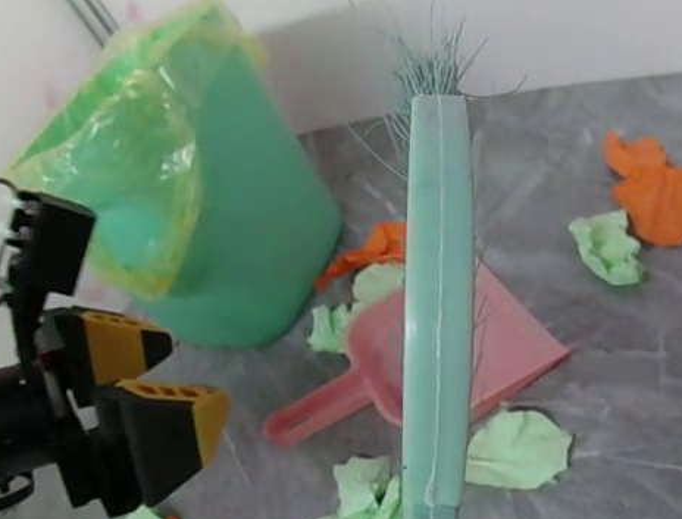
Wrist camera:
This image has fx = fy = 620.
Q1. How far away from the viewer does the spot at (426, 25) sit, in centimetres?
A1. 63

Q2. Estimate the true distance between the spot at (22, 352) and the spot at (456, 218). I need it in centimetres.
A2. 28

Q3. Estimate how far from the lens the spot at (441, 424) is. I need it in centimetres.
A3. 8

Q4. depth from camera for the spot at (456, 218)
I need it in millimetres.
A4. 88

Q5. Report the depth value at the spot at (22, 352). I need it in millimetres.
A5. 287

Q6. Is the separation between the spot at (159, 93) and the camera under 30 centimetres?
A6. no

